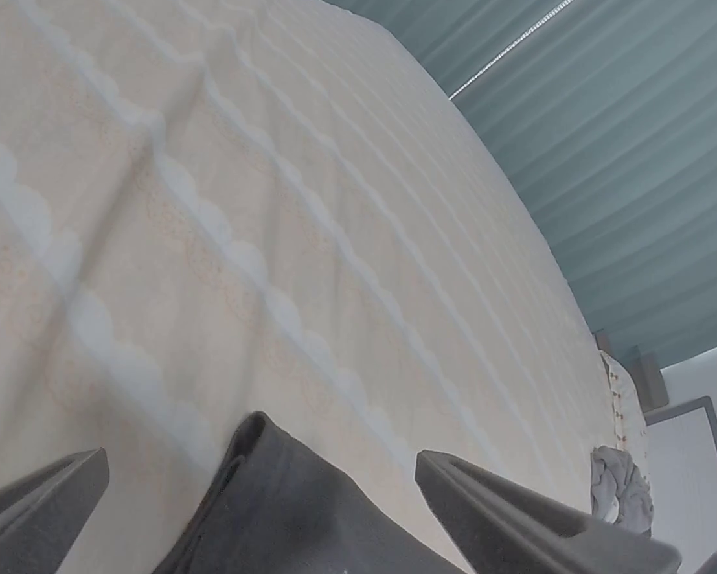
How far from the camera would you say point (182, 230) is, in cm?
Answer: 13.5 cm.
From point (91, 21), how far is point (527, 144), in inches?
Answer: 60.2 in.
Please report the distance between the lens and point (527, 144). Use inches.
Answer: 52.1 in.
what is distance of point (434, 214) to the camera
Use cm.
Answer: 37.5 cm.
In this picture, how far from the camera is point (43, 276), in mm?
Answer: 82 mm.
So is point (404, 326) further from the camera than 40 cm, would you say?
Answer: Nope.
